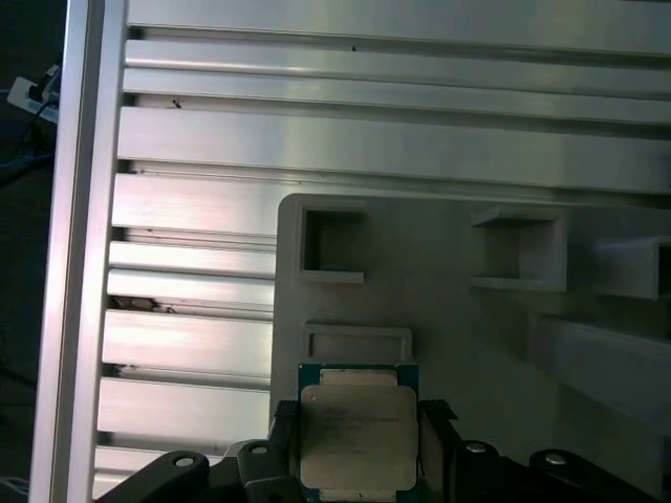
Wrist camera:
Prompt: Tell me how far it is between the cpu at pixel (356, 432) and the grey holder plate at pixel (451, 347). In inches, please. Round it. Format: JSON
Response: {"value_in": 4}

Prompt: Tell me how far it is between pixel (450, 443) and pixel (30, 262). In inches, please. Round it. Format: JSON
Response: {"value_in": 49}

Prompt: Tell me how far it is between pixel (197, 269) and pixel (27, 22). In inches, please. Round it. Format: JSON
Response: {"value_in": 50}

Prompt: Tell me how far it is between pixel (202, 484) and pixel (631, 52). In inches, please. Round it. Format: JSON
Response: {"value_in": 12}

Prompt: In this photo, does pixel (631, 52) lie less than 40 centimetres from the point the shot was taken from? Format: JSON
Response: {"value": true}

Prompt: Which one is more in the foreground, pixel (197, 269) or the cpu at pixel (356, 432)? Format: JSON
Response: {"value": "cpu at pixel (356, 432)"}

